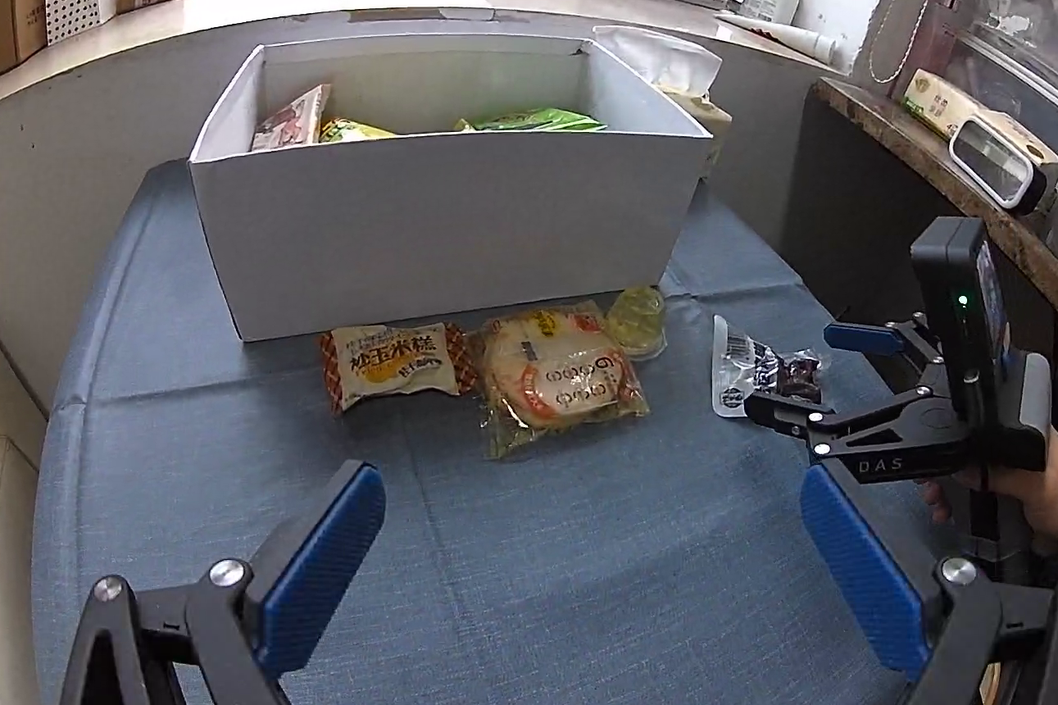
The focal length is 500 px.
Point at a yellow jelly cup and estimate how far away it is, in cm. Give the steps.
Pixel: (639, 318)
Edge pixels: (633, 287), (637, 360)
Apparent size = √((637 - 633)² + (360 - 287)²) = 73 px
Real size ≈ 4.6 cm
Distance from the camera = focal length × real size / apparent size = 500 × 4.6 / 73 = 31.5 cm
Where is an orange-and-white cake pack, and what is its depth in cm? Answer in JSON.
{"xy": [389, 363], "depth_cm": 24.1}
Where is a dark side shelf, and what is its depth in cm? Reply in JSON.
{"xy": [1016, 242], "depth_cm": 40.8}
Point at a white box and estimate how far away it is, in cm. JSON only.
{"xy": [451, 234], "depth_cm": 25.8}
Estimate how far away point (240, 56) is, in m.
0.332
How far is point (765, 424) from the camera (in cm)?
26.4
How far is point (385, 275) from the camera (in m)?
0.259
